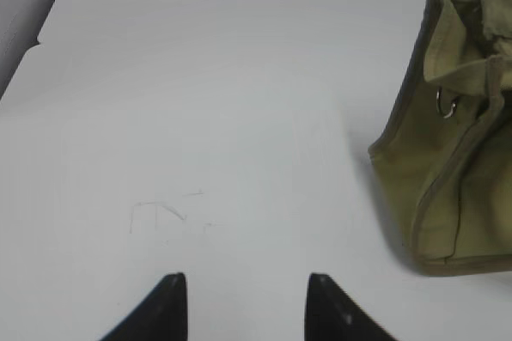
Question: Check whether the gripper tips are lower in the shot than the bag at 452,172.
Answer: yes

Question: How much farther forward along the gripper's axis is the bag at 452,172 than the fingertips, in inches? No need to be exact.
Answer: approximately 8 inches

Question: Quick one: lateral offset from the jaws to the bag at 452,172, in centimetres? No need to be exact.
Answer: right 16 centimetres

